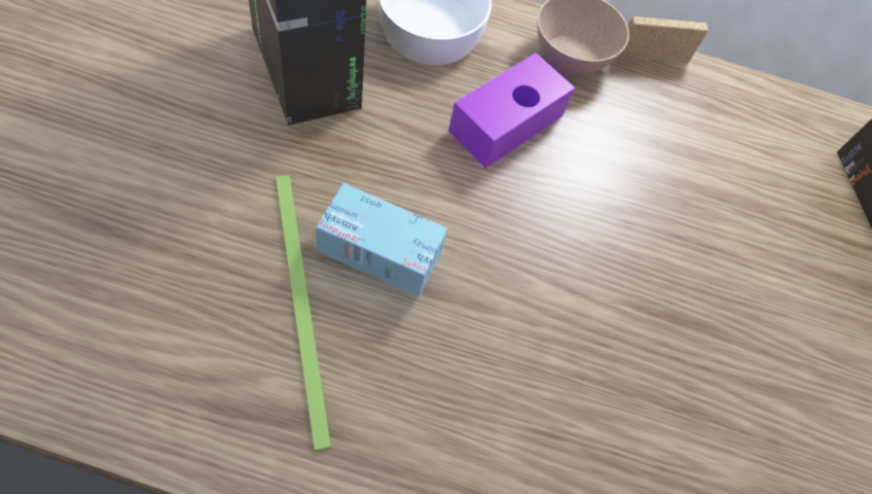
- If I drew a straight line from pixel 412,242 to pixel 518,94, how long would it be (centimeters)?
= 18
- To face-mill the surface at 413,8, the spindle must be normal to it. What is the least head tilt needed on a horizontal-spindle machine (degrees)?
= 90
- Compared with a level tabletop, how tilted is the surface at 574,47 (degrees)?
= 0
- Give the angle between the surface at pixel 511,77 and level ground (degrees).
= 0
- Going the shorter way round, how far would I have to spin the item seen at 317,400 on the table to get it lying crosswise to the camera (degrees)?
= 77
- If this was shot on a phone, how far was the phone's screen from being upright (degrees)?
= 61
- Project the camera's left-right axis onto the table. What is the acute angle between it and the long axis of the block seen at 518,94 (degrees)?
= 41
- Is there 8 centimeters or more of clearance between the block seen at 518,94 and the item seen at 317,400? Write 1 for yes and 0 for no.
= 1
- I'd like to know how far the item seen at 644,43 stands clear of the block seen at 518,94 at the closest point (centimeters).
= 10
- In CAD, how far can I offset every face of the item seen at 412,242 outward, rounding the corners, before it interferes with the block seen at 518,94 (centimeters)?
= 9
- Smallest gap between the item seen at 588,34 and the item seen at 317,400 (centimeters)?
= 25
